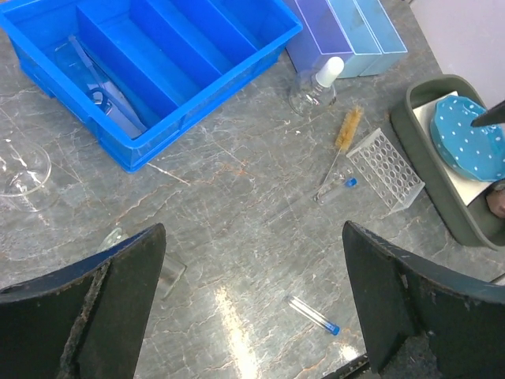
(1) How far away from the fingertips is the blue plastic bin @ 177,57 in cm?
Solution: 38 cm
